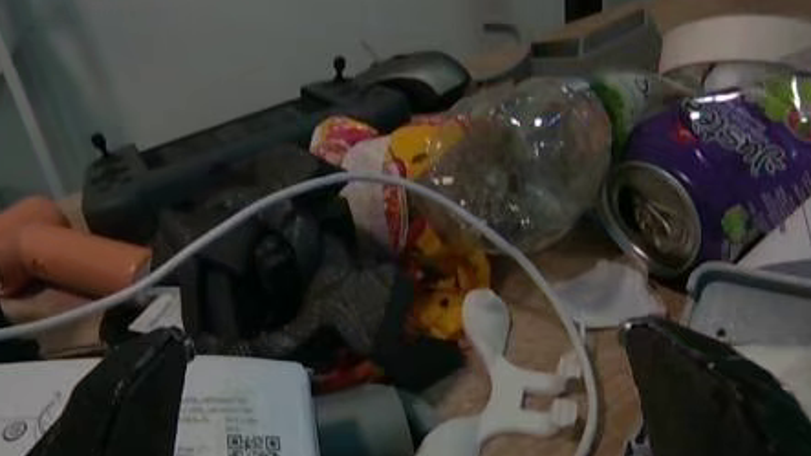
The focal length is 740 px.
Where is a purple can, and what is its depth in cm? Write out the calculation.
Position in the image: (714, 169)
Edges: (680, 103), (777, 224)
Size in pixels = sqrt((777 - 680)^2 + (224 - 103)^2) = 155 px
Real size ≈ 6.1 cm
Depth = focal length * real size / size in pixels = 740 * 6.1 / 155 = 29.1 cm
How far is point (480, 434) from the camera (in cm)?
24.9
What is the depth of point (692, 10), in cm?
53.8
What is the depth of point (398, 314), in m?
0.250
